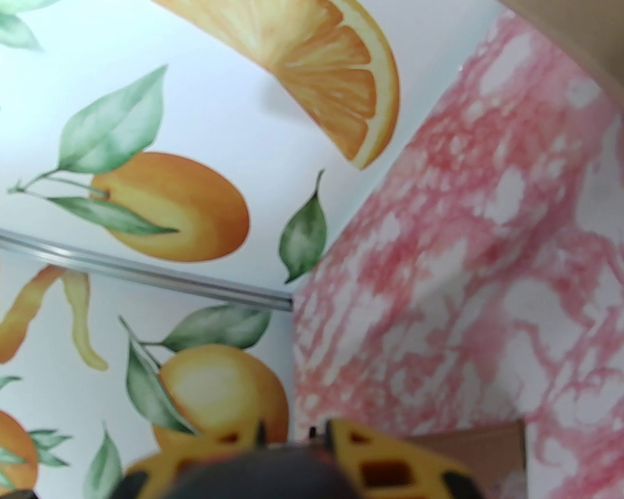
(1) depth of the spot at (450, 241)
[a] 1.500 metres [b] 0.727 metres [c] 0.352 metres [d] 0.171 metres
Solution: c
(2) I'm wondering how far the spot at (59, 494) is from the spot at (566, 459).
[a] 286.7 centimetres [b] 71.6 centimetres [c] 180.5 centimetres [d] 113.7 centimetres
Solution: b
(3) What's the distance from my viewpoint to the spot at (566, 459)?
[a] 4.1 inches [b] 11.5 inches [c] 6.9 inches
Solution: c
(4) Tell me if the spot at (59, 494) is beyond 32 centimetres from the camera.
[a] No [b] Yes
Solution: b
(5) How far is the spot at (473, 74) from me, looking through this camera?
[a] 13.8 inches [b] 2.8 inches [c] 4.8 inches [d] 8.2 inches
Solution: a
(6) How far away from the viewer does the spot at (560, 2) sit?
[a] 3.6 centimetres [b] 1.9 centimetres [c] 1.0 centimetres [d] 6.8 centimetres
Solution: d
